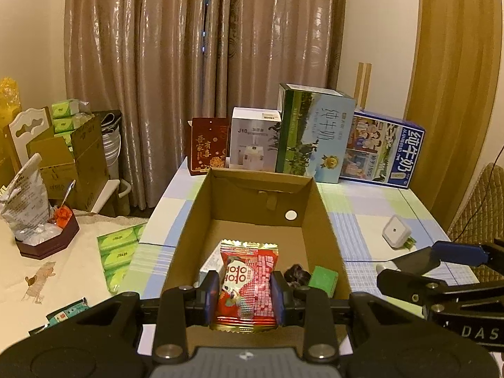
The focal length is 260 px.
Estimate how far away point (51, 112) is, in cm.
111.8
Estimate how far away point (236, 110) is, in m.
0.72
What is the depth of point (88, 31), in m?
1.21
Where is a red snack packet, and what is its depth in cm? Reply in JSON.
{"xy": [243, 309], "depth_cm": 14.2}
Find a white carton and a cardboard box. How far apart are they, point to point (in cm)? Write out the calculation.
White carton: at (255, 128), depth ≈ 68.7 cm
Cardboard box: at (317, 116), depth ≈ 66.5 cm
Offset in the image plane ≈ 17.5 cm
Depth offset = 68.7 - 66.5 = 2.2 cm
Total distance = √(offset in the image plane² + depth offset²) = √(17.5² + 2.2²) = 17.6 cm
